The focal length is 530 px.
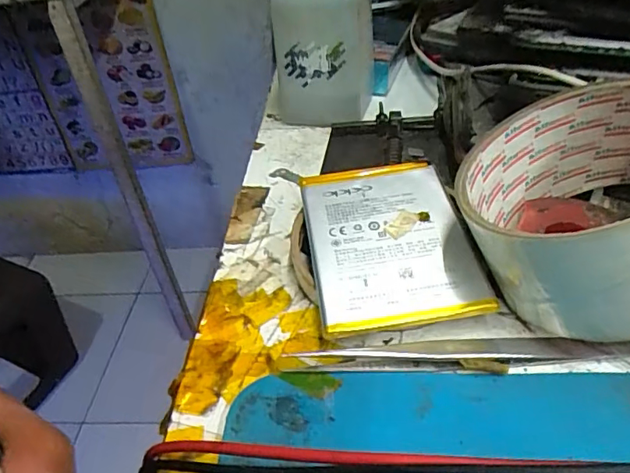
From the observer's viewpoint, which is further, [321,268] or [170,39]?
[170,39]

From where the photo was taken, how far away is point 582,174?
22.0 cm

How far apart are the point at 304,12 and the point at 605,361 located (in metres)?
0.236

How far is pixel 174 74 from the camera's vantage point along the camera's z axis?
4.981ft

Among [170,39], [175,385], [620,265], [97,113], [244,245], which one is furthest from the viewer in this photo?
[170,39]

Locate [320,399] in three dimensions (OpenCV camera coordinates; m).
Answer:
(0.002, 0.056, 0.181)

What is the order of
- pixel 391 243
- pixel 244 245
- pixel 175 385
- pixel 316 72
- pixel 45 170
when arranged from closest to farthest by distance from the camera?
pixel 175 385, pixel 391 243, pixel 244 245, pixel 316 72, pixel 45 170

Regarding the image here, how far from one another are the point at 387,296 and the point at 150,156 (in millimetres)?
1470

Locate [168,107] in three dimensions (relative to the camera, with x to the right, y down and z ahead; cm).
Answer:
(-41.0, -35.9, 145.5)

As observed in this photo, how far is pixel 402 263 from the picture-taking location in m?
0.205

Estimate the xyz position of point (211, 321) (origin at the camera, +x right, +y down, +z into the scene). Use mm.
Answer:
(-42, 34, 215)

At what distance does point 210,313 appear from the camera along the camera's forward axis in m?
0.218

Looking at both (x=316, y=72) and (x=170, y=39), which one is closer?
(x=316, y=72)

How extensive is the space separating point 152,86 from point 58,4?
565 millimetres

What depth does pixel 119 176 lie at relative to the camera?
1.131 metres

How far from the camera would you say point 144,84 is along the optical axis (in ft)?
4.714

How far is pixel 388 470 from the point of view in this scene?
0.443 ft

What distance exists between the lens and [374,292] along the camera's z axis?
0.198 m

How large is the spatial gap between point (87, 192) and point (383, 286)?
1612 mm

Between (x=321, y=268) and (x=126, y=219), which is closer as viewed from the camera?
(x=321, y=268)

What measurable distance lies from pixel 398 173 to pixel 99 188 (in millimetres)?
1544

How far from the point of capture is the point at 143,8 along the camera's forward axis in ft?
4.375

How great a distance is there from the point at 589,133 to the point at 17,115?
163.6cm
